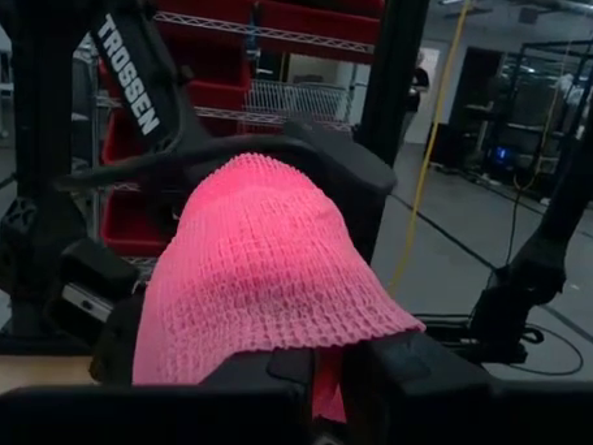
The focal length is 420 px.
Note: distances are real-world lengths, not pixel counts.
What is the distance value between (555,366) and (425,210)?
2.149m

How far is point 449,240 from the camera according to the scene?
3392mm

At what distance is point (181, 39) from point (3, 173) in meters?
2.645

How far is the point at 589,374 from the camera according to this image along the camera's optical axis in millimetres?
1918

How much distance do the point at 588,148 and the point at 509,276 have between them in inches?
7.01

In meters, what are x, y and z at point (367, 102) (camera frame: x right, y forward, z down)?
(0.074, 0.447, -0.127)

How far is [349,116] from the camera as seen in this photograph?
225.1 centimetres

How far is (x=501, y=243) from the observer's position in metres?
3.358

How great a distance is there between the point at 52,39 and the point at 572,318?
2796 millimetres

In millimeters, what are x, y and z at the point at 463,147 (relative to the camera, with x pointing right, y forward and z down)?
(1994, 5092, -893)

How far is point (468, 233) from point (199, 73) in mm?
2632

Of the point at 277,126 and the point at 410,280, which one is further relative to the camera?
the point at 410,280

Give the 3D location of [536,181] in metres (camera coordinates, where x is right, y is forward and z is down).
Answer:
(2.722, 4.846, -0.465)

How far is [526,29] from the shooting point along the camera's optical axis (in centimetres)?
479.8

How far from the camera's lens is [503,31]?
4.847m

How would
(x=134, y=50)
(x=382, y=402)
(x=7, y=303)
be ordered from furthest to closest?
1. (x=7, y=303)
2. (x=134, y=50)
3. (x=382, y=402)

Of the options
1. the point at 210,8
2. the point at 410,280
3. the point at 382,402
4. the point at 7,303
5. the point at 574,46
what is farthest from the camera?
the point at 574,46

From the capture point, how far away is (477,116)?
194.93 inches

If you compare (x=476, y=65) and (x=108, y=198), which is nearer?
(x=108, y=198)

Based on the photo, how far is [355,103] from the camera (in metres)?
2.269

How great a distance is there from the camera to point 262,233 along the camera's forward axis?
8.9 centimetres

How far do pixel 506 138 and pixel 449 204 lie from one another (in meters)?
1.341
